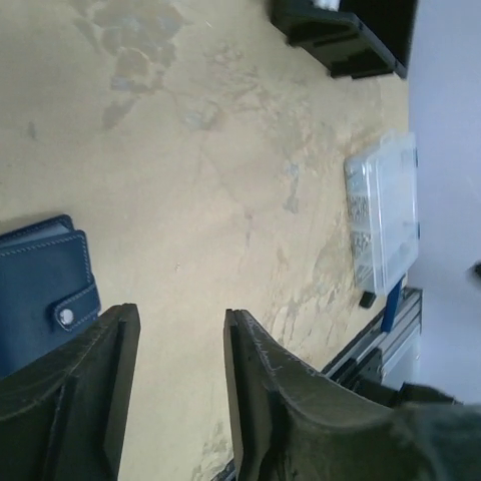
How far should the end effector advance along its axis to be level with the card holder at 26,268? Around 8.0 cm to go.
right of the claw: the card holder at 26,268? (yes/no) no
